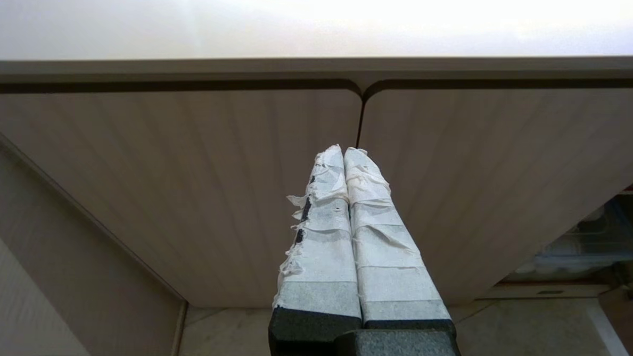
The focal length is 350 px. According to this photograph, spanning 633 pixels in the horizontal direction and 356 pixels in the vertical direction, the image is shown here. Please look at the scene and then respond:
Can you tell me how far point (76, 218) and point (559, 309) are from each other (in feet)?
4.287

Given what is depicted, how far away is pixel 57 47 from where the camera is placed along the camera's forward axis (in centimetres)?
32.1

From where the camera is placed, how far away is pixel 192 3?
36.1 cm

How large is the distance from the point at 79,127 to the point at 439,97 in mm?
391

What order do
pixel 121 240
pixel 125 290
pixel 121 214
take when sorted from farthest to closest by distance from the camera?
pixel 125 290
pixel 121 240
pixel 121 214

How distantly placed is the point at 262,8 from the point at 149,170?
24.8 cm

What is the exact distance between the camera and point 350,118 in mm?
377

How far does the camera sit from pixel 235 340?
3.321ft

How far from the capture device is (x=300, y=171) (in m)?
0.457

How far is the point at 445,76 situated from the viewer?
1.136ft

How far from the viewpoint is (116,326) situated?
699mm

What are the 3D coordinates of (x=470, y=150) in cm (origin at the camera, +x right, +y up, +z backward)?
(18.9, 3.4, -42.7)

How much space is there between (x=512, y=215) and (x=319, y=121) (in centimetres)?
39.1

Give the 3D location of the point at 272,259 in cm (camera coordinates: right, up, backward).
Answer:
(-8.9, -16.7, -71.3)

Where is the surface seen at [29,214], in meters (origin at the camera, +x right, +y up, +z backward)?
(-0.406, -0.051, -0.484)

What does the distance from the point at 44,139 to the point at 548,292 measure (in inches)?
49.14

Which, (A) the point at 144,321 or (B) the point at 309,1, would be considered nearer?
(B) the point at 309,1

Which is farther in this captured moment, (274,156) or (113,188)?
(113,188)

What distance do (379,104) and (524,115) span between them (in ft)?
0.531

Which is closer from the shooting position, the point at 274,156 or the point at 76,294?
the point at 274,156

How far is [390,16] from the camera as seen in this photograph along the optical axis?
354 millimetres

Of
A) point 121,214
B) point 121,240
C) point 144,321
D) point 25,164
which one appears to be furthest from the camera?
point 144,321

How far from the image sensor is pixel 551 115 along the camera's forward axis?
378mm
